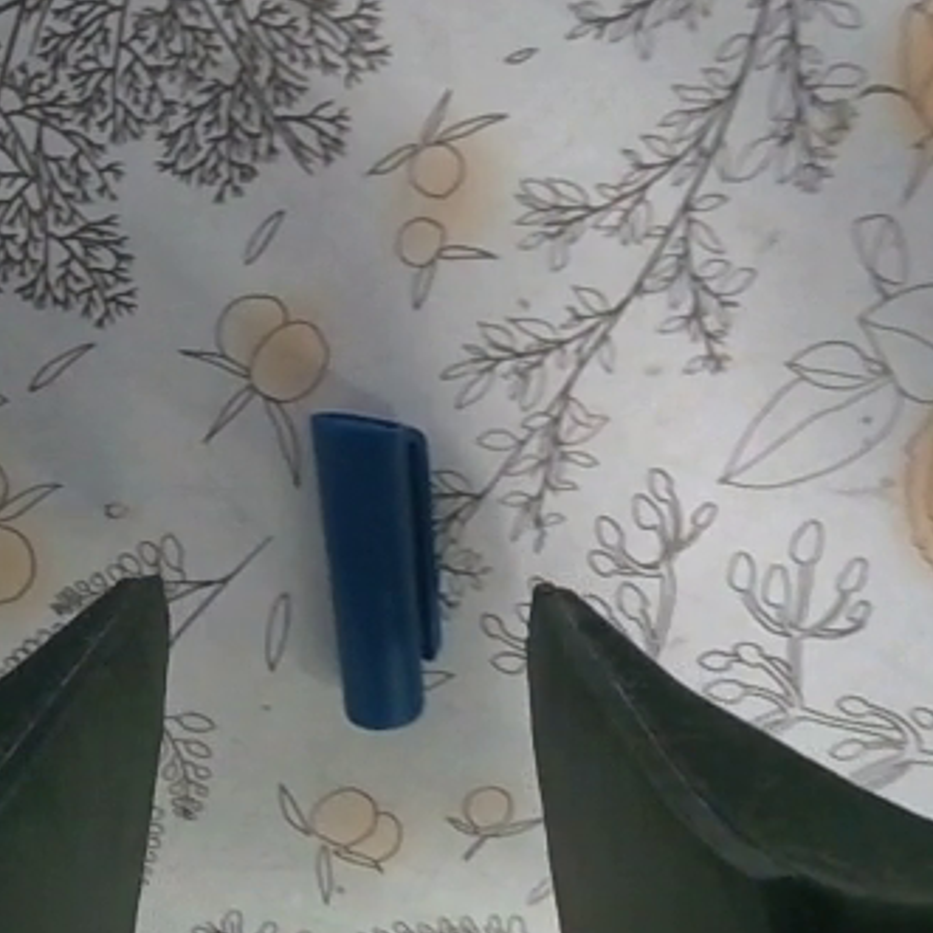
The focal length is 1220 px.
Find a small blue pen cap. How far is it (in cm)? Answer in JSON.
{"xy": [367, 449], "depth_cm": 14.6}
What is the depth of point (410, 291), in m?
0.15
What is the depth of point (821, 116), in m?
0.15
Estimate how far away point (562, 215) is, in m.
0.15
